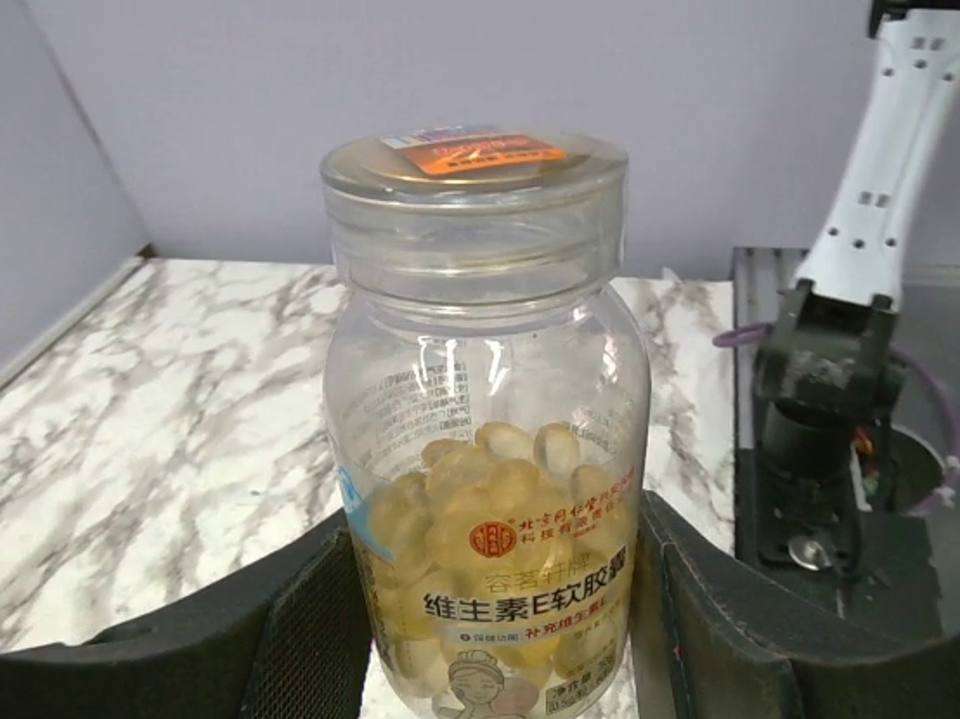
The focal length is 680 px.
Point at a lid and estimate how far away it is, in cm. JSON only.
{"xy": [449, 217], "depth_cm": 7.2}
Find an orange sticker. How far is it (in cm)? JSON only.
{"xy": [460, 148], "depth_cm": 8.7}
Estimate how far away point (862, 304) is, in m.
0.411
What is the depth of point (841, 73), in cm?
60.3
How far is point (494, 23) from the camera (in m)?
0.628
